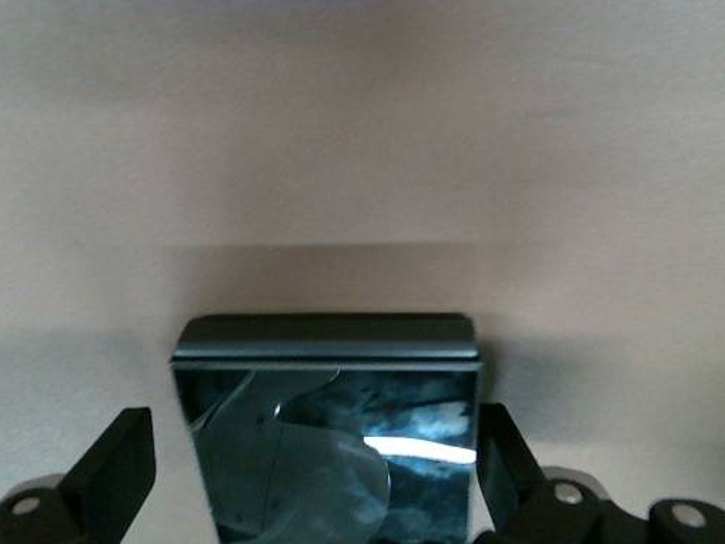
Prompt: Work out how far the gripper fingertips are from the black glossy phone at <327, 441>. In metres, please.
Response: 0.030m.

